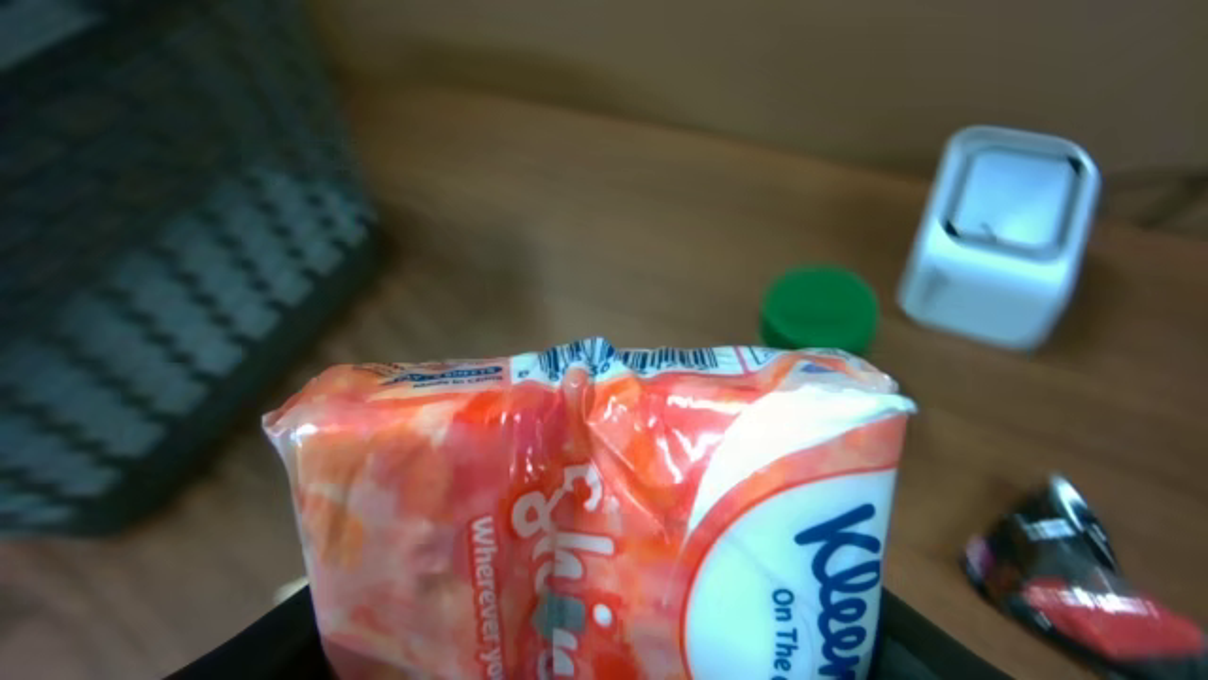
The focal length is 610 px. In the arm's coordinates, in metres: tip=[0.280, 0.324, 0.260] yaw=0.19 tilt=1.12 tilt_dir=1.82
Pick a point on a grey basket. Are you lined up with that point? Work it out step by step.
Grey basket: pixel (185, 244)
Where the gripper would land if lowered vertically: (596, 563)
Offset right in the picture ≈ -0.277 m
Offset up in the picture ≈ 0.250 m
Picture right, in the arm's axes = (cos(yaw), sin(yaw)) = (cos(0.19), sin(0.19)) = (0.982, 0.189)
Picture up, in the arm's axes = (-sin(yaw), cos(yaw)) = (-0.189, 0.982)
Move = offset right × picture right + offset up × picture up = -0.277 × (0.982, 0.189) + 0.250 × (-0.189, 0.982) = (-0.319, 0.193) m
Target = tip + move = (0.280, 0.324) + (-0.319, 0.193) = (-0.039, 0.517) m
Distance to move = √((-0.319)² + 0.193²) = 0.373 m
Lined up (within 0.02 m)? 0.373 ≥ 0.02, so no
